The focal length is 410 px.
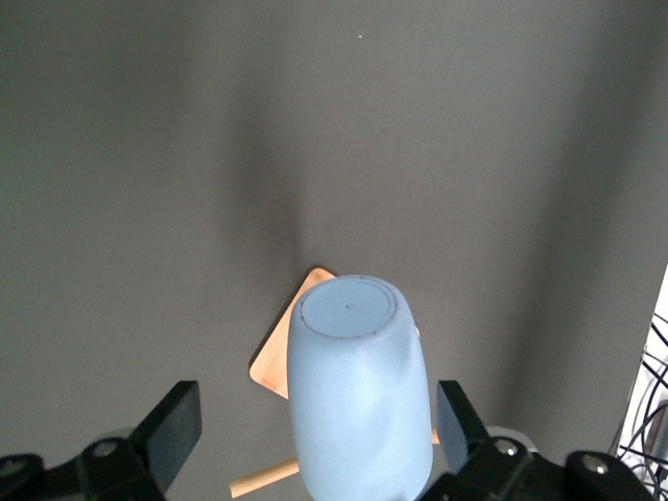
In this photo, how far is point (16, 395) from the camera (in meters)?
0.469

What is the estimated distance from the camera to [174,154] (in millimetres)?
472

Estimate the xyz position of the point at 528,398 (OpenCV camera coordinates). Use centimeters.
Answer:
(26.1, 20.0, 54.8)

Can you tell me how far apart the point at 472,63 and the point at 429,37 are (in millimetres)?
63

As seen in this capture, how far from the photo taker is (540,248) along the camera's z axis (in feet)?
1.755

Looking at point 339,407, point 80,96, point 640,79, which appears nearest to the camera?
point 339,407

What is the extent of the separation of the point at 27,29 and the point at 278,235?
1.167 feet

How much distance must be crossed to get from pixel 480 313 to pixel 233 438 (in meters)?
0.355

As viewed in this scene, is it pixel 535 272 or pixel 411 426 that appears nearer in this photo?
pixel 411 426

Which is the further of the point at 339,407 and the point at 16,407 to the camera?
the point at 16,407

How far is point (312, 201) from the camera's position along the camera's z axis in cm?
49.5

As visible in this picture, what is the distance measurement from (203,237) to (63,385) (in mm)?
241

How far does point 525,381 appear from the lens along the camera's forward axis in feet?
1.789

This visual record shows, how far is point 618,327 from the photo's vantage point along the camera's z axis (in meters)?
0.556

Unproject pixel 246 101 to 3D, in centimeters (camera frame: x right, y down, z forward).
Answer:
(-10.7, -17.8, 47.8)

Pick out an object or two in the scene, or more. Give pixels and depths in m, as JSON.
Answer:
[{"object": "cup", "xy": [357, 387], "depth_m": 0.164}]

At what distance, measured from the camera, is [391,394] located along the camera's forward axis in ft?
0.561

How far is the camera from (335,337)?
160 mm
